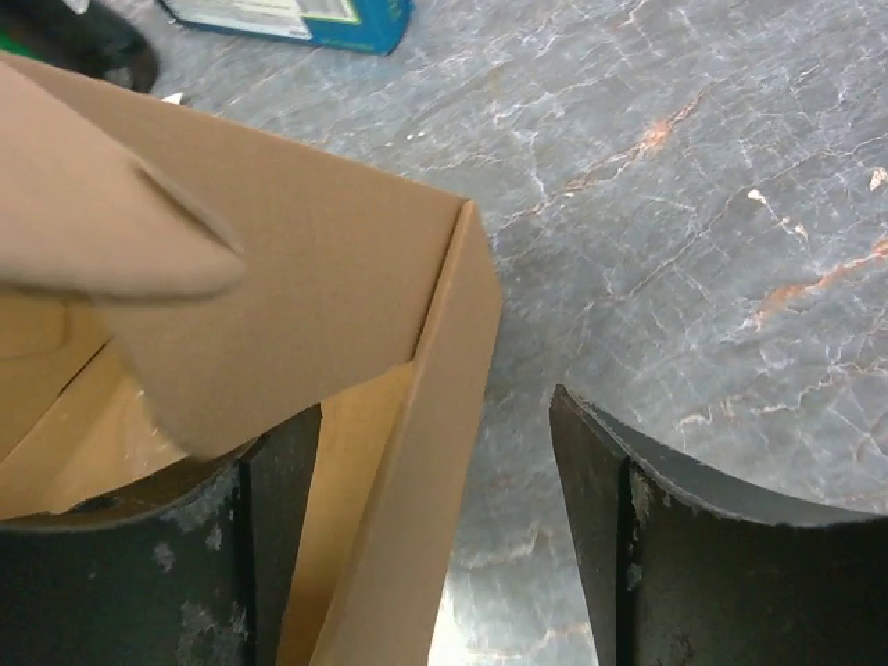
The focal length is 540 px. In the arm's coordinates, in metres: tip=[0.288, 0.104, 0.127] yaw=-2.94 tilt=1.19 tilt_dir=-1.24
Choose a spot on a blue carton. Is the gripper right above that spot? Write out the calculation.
Blue carton: at (368, 27)
Spot straight below the gripper: (517, 439)
Error right in the picture ≈ -0.068 m
Error up in the picture ≈ 0.237 m
Picture right, in the arm's axes = (cos(yaw), sin(yaw)) = (cos(-2.94), sin(-2.94)) = (-0.980, -0.200)
Picture up, in the arm's axes = (-sin(yaw), cos(yaw)) = (0.200, -0.980)
Move = error right · picture right + error up · picture up = -0.068 · (-0.980, -0.200) + 0.237 · (0.200, -0.980) = (0.114, -0.219) m
New position = tip + move = (0.288, 0.104) + (0.114, -0.219) = (0.402, -0.115) m
Distance to move = √(0.114² + (-0.219)²) = 0.247 m
Lined up (within 0.02 m)? 0.247 ≥ 0.02, so no
